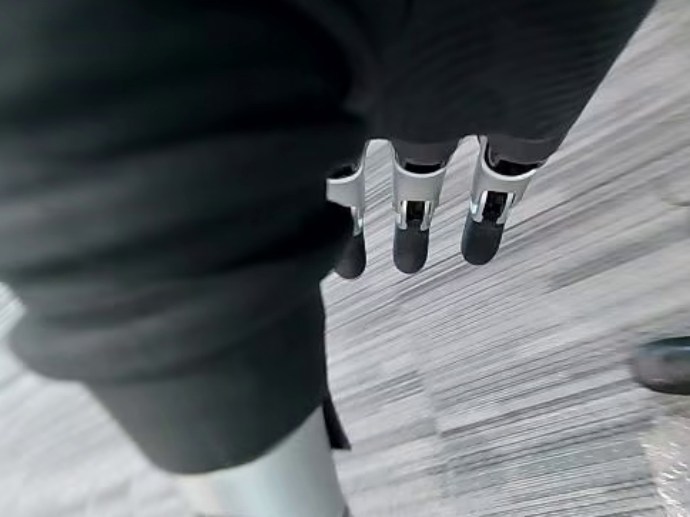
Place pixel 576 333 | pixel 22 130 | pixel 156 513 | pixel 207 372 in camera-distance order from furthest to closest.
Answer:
pixel 156 513 → pixel 576 333 → pixel 207 372 → pixel 22 130

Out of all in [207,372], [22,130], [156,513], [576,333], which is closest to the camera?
[22,130]

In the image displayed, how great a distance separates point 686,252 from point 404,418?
43.7cm

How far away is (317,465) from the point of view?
0.09m

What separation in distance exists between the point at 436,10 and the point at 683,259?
567 mm

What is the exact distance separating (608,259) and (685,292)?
90mm

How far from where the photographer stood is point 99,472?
3.635 feet

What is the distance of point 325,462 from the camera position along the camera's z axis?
89 millimetres

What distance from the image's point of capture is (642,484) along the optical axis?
0.47 m

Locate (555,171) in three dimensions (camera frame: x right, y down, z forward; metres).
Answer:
(0.284, -0.116, 0.576)

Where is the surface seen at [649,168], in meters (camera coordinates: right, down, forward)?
(0.371, -0.109, 0.513)

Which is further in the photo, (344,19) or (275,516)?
(275,516)

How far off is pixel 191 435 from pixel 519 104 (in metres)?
0.09

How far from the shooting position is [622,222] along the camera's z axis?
0.52 meters

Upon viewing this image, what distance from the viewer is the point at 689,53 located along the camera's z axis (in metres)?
0.51

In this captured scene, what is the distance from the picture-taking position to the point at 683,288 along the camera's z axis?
1.568 ft

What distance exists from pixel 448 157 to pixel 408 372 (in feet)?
1.82

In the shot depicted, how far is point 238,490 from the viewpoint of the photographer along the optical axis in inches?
3.00

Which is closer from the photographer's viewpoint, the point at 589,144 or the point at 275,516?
the point at 275,516

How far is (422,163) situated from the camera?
0.489ft

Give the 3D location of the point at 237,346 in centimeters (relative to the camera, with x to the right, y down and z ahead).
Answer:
(-1.6, 1.4, 6.6)

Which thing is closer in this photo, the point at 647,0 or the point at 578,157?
the point at 647,0
